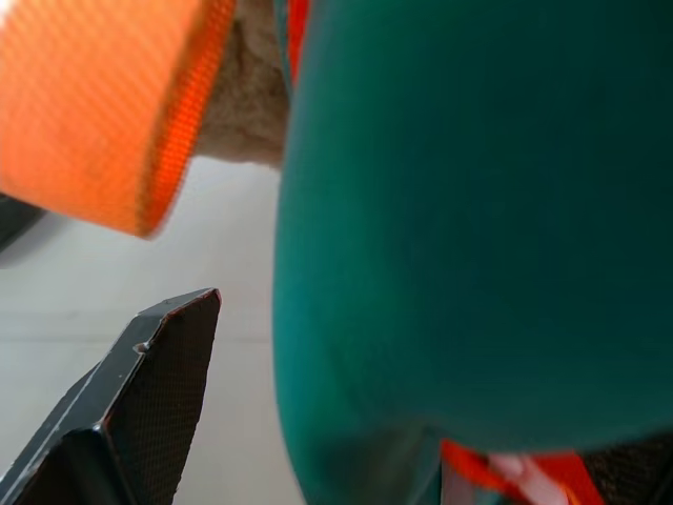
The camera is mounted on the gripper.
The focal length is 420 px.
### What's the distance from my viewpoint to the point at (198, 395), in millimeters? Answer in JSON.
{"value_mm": 83}

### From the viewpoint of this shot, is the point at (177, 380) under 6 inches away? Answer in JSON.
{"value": true}

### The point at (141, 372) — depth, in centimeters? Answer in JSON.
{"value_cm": 6.5}

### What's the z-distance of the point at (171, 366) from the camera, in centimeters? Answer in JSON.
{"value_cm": 7.4}

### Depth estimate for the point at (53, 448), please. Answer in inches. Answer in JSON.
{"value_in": 2.2}

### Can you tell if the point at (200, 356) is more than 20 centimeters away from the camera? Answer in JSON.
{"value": false}

